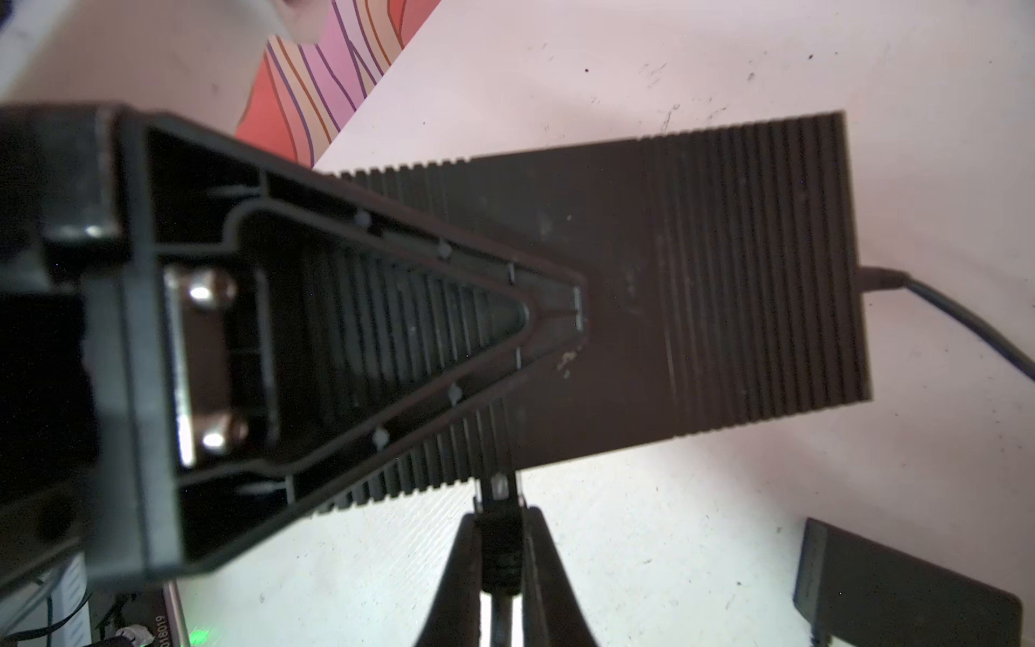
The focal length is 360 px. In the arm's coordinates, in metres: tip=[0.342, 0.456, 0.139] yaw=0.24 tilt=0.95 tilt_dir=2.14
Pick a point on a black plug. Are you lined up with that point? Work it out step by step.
Black plug: at (499, 543)
Going straight down, the gripper lands at: (494, 528)
Offset right in the image ≈ 0.003 m
Offset up in the image ≈ -0.003 m
Image right, in the arm's axes = (cos(yaw), sin(yaw)) = (cos(0.24), sin(0.24)) = (0.971, 0.238)
Image up, in the arm's axes = (-sin(yaw), cos(yaw)) = (-0.238, 0.971)
Move = offset right × image right + offset up × image up = 0.003 × (0.971, 0.238) + (-0.003) × (-0.238, 0.971) = (0.004, -0.002) m
New position = tip + move = (0.342, 0.456) + (0.004, -0.002) = (0.346, 0.454) m
Distance to move = √(0.004² + (-0.002)²) = 0.004 m
Lined up (within 0.02 m)? 0.004 < 0.02, so yes
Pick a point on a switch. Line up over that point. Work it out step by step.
Switch: at (699, 281)
Going straight down, the gripper lands at: (494, 528)
Offset right in the image ≈ 0.057 m
Offset up in the image ≈ 0.049 m
Image right, in the arm's axes = (cos(yaw), sin(yaw)) = (cos(0.24), sin(0.24)) = (0.971, 0.238)
Image up, in the arm's axes = (-sin(yaw), cos(yaw)) = (-0.238, 0.971)
Move = offset right × image right + offset up × image up = 0.057 × (0.971, 0.238) + 0.049 × (-0.238, 0.971) = (0.044, 0.061) m
New position = tip + move = (0.342, 0.456) + (0.044, 0.061) = (0.386, 0.517) m
Distance to move = √(0.044² + 0.061²) = 0.075 m
Already lined up (within 0.02 m)? 0.075 ≥ 0.02, so no
